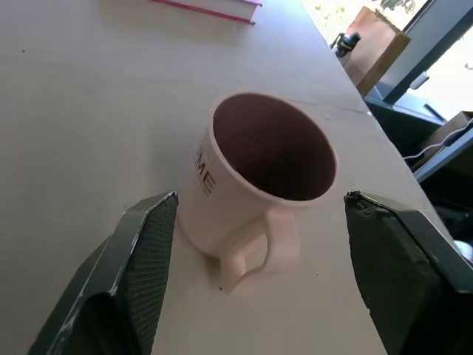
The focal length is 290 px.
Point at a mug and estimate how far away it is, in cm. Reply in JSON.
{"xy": [230, 203], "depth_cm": 15.8}
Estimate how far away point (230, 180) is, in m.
0.148
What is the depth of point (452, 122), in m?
1.007
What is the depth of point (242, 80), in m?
0.366
